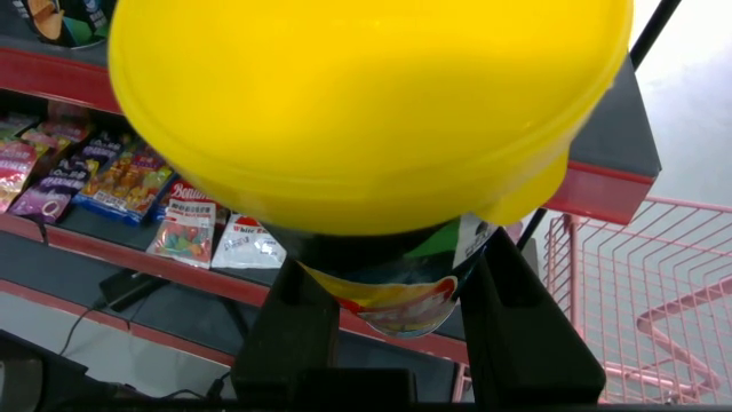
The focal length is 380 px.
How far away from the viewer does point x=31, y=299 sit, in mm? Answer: From where the picture was taken, point x=31, y=299 is about 1086 millimetres away.
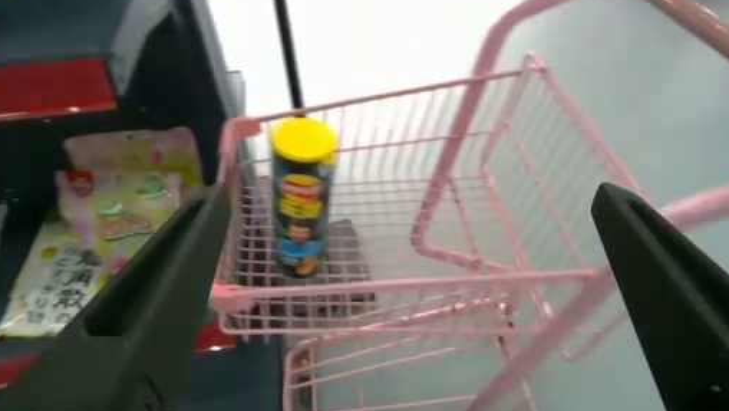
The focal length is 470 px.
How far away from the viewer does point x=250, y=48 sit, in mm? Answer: From where the picture was taken, point x=250, y=48 is about 2149 millimetres away.
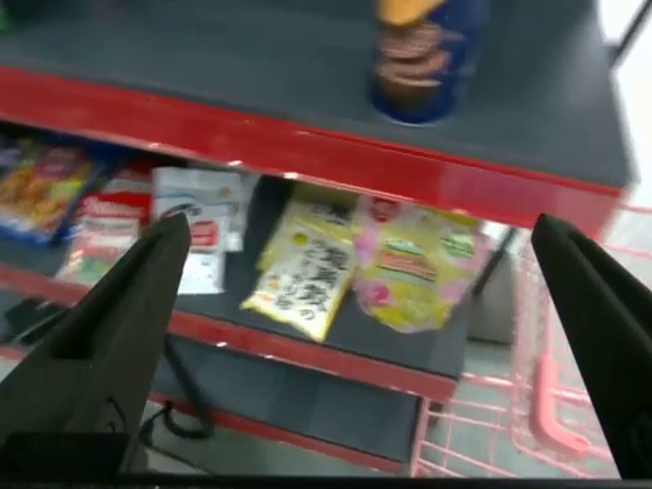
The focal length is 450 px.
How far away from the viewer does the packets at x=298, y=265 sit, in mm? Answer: From where the picture was taken, the packets at x=298, y=265 is about 690 millimetres away.
